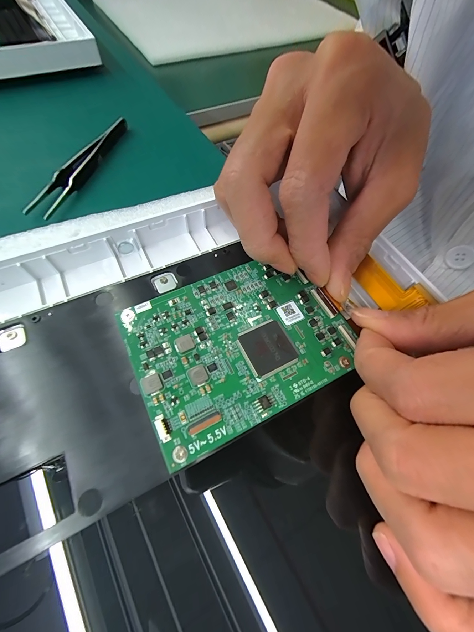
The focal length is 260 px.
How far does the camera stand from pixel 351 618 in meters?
1.46

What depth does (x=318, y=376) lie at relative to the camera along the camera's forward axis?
4.30 inches

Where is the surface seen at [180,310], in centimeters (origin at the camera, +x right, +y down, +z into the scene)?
(-2.6, -0.3, 11.9)

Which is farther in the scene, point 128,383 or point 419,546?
point 128,383

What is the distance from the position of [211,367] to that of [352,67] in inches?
4.56

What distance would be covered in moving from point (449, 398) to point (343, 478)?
0.06 meters

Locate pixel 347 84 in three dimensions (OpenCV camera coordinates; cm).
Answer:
(3.7, -7.7, 8.6)

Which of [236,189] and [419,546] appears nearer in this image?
[419,546]

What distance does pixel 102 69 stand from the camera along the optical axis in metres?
0.26

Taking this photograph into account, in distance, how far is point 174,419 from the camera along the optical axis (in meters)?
0.10

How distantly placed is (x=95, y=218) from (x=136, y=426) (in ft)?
0.41

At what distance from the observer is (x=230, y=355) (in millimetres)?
111

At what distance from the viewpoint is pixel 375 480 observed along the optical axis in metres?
0.08

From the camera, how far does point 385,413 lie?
0.08 meters

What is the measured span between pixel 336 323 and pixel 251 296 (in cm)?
4.2

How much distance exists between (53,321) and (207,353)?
72mm

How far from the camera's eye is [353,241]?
0.387 feet

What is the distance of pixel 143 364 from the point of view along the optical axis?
10.6 cm

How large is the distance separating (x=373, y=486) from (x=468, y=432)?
3.4 centimetres

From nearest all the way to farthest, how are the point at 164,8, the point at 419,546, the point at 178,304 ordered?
the point at 419,546
the point at 178,304
the point at 164,8

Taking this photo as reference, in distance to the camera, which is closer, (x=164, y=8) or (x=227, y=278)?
(x=227, y=278)

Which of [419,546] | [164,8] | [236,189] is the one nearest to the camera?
[419,546]

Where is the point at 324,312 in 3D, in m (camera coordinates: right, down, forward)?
(0.042, -0.002, 0.123)
